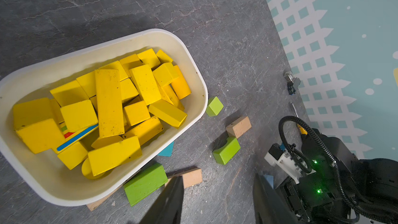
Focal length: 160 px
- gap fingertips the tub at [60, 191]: 201 mm
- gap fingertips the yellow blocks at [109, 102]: 209 mm
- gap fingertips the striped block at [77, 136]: 222 mm
